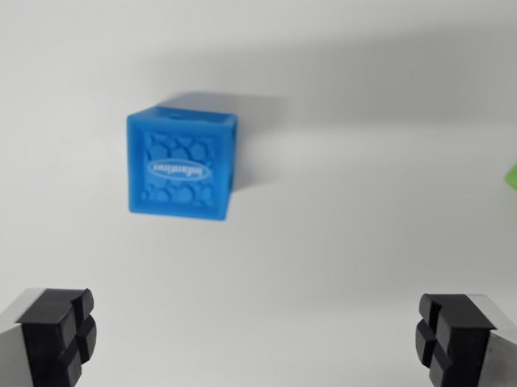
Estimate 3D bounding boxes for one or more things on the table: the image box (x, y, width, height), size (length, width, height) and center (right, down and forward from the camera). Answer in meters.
1. blue toy block: [127, 106, 110, 114]; [0.056, 0.054, 0.053]; [-0.041, -0.021, 0.244] m

